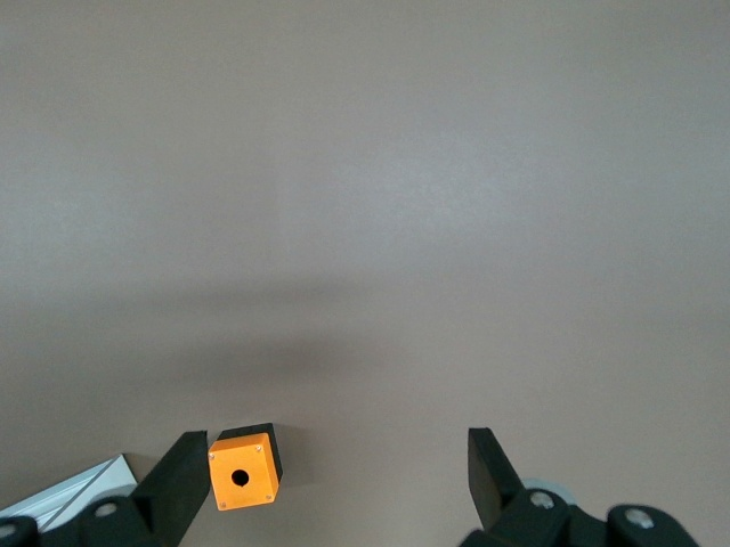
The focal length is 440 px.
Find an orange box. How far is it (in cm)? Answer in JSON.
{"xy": [244, 462], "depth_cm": 54.3}
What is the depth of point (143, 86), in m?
0.557
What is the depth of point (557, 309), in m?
0.591
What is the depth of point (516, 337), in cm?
59.5
